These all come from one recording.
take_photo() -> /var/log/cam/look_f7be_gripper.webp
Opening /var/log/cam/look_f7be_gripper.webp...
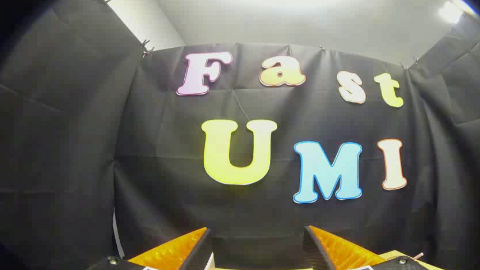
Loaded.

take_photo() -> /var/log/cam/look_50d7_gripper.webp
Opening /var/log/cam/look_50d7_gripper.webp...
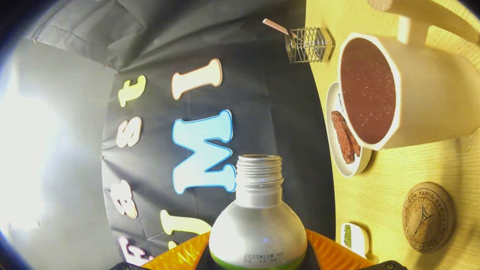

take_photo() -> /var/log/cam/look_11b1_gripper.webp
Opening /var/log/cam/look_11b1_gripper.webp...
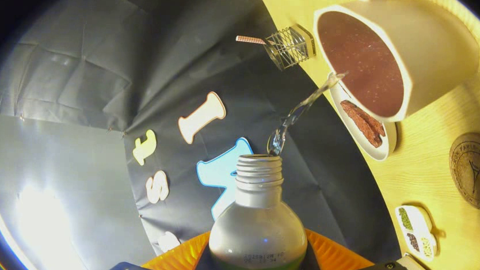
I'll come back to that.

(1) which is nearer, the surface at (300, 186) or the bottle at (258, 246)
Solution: The bottle at (258, 246).
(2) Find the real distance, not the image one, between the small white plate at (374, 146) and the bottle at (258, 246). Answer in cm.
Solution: 28.5 cm.
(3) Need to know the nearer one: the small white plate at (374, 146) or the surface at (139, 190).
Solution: The small white plate at (374, 146).
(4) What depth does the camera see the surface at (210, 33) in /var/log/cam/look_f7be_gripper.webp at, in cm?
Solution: 194.3 cm.
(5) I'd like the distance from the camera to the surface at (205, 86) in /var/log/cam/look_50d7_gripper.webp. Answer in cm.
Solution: 77.1 cm.
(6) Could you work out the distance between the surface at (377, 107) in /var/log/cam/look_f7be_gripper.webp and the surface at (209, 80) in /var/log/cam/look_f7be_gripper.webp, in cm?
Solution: 85.3 cm.
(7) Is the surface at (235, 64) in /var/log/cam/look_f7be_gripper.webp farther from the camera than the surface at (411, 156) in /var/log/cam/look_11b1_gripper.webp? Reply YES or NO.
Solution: YES.
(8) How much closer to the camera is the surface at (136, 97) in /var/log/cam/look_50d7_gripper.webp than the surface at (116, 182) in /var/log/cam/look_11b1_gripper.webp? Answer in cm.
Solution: 21.4 cm.
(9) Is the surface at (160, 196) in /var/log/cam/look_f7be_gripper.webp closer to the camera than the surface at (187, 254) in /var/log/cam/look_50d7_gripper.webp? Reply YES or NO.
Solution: NO.
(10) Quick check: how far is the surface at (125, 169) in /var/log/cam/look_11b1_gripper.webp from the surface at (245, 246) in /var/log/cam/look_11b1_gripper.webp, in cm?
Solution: 151.4 cm.
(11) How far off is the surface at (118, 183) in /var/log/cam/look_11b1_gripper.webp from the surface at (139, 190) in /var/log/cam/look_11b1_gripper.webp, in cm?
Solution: 31.8 cm.
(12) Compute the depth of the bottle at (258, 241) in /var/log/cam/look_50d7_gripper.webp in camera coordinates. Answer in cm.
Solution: 8.3 cm.
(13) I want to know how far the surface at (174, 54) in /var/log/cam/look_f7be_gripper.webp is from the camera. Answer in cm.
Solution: 91.2 cm.
